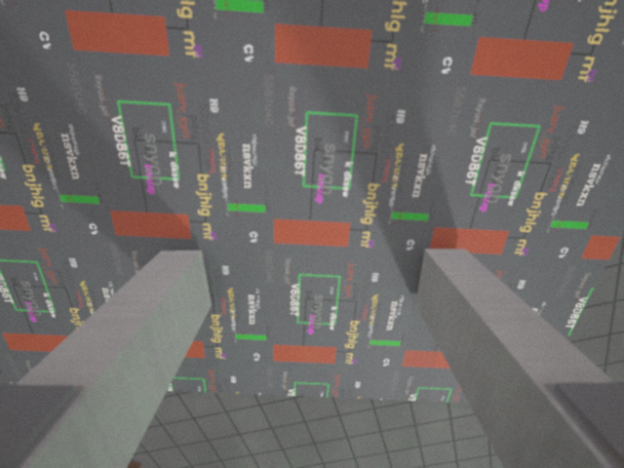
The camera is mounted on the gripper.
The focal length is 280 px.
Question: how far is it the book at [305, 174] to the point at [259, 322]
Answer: 6.1cm.

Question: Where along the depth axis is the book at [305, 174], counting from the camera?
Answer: 9.0cm.

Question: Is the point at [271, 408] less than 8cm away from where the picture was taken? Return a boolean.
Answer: False

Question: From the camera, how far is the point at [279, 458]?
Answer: 18.4cm.

